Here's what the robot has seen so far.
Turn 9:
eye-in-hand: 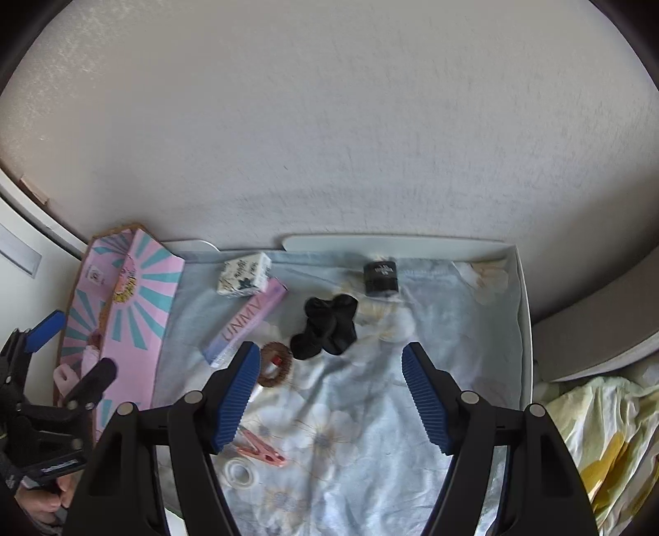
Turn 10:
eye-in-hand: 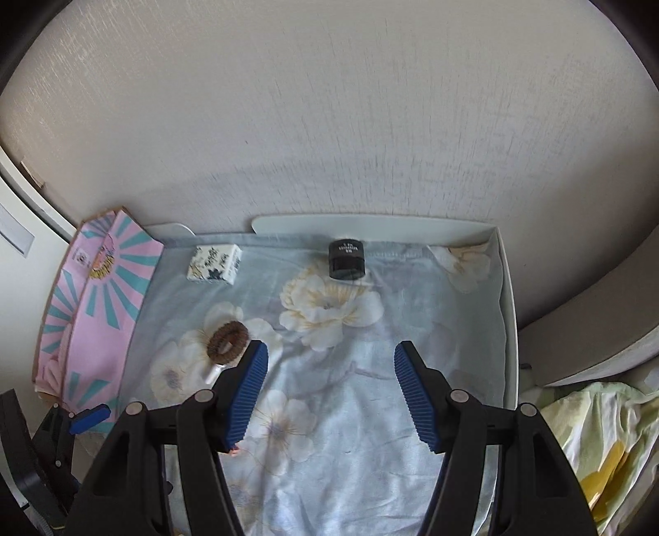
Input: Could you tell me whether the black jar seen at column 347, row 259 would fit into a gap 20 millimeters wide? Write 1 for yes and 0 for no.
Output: 0
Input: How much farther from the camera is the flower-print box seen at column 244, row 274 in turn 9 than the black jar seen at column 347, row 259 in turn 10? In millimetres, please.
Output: 52 millimeters
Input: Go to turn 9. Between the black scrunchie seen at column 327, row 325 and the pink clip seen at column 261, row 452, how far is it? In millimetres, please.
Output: around 141 millimeters
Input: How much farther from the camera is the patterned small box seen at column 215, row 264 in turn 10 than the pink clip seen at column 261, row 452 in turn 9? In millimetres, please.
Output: 63 millimeters
